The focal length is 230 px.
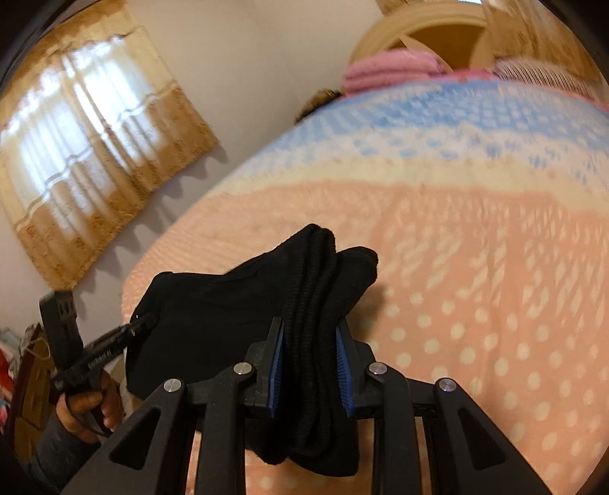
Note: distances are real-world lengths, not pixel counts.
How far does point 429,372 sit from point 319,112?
1205mm

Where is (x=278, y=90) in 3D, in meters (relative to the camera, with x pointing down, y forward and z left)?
(-1.541, 1.667, 0.250)

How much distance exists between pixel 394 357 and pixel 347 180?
0.26 metres

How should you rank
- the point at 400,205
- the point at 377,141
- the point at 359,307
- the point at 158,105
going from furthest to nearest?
the point at 158,105, the point at 377,141, the point at 400,205, the point at 359,307

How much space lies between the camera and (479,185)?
19.3cm

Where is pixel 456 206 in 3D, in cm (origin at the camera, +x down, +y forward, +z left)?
(-5.5, 19.0, -14.7)

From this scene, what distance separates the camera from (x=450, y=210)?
192 mm

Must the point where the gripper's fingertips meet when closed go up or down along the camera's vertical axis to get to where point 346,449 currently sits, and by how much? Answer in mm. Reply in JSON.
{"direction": "down", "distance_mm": 49}

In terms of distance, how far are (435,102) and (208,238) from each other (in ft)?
2.23

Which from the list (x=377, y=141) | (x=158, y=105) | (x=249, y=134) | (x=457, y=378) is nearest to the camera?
(x=457, y=378)

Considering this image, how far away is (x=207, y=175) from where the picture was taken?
147.8 centimetres

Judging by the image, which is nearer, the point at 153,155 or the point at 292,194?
the point at 292,194

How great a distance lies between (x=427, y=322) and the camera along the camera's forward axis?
0.13 meters

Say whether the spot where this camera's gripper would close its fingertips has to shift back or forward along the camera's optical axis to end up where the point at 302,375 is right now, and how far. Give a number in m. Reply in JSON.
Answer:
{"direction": "back", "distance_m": 0.031}

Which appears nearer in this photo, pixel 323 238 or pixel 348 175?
pixel 323 238

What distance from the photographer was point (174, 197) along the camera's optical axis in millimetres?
1349

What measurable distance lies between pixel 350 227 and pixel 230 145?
5.439ft

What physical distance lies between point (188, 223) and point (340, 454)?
59.7 cm

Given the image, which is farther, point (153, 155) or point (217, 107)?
point (217, 107)

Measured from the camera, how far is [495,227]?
15.0cm

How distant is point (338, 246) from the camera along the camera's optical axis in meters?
0.23

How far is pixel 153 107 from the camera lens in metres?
1.03

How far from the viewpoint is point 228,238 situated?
14.44 inches

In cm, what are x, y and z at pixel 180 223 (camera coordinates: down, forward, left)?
(-11.3, 59.6, 36.1)

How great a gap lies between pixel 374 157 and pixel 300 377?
0.34 meters

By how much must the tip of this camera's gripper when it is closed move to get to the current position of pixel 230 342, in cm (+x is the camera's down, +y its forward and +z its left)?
(2.4, 3.7, 5.9)

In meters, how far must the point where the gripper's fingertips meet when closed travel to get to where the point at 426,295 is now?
0.09
